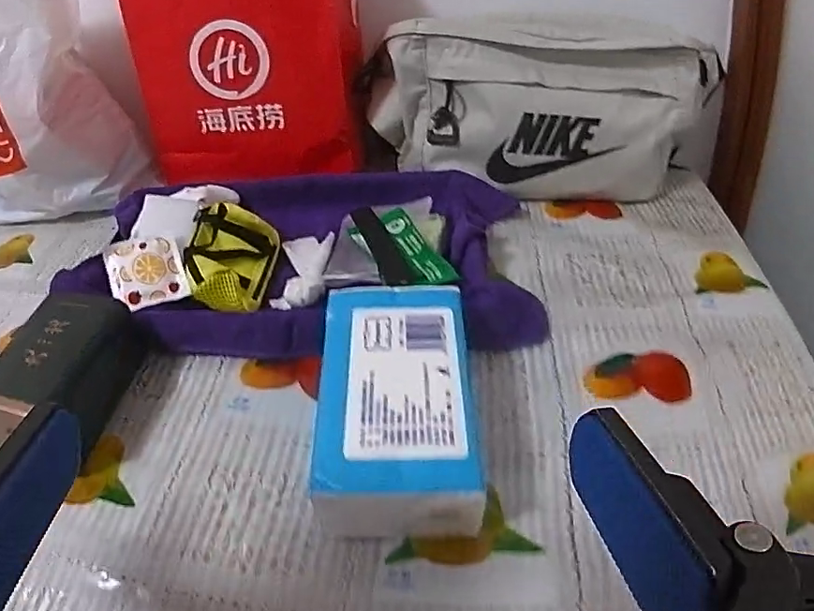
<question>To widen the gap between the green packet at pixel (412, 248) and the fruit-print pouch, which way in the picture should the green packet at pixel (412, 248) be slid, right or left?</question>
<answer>right</answer>
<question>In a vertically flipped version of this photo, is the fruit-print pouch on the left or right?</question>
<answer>left</answer>
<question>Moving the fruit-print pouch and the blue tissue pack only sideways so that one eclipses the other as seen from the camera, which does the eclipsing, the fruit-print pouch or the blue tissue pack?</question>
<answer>the blue tissue pack</answer>
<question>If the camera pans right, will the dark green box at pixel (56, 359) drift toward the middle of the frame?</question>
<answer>no</answer>
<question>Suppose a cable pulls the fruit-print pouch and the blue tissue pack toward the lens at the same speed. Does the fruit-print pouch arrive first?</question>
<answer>no</answer>
